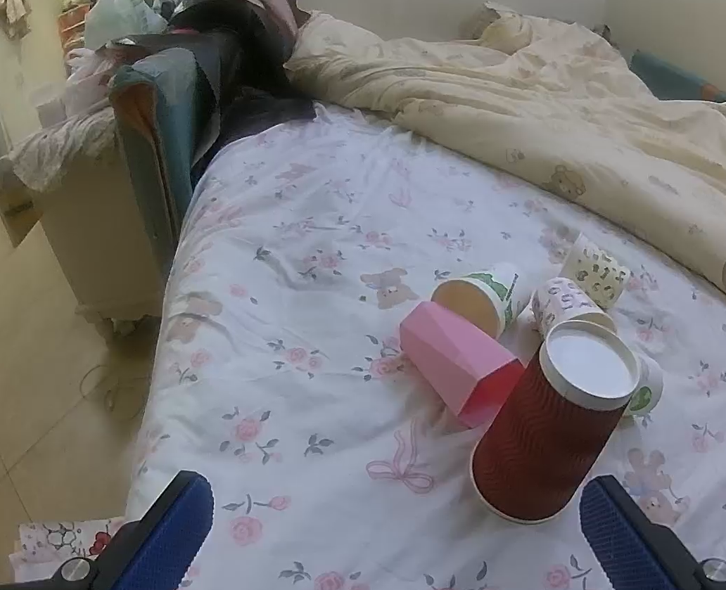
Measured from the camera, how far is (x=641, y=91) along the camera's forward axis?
0.932 m

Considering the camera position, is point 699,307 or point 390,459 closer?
point 390,459

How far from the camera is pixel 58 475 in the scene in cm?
72.0

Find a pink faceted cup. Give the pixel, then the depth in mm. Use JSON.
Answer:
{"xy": [456, 366], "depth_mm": 299}

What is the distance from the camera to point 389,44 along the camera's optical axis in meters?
1.245

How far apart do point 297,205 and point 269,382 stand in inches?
10.85

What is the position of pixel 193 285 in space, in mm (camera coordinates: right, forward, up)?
(-171, 415, 13)

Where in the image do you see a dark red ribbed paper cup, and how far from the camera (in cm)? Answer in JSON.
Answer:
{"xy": [548, 437], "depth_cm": 21.2}

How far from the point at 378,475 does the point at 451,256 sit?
285 millimetres

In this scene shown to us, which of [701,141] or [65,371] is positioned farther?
[65,371]

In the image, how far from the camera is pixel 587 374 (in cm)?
19.9

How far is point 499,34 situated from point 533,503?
4.495ft

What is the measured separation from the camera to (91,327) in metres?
1.055

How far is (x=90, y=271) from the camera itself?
32.95 inches

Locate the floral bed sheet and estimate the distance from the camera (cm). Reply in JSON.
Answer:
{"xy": [358, 295], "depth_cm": 42.9}

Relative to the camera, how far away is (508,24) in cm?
113.5

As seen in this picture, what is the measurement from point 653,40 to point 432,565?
6.119ft

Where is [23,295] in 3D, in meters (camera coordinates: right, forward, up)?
(-1.218, 1.205, 0.048)

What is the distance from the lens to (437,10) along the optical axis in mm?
1366

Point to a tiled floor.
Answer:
(13, 337)

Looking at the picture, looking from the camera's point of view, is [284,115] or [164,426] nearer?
[164,426]
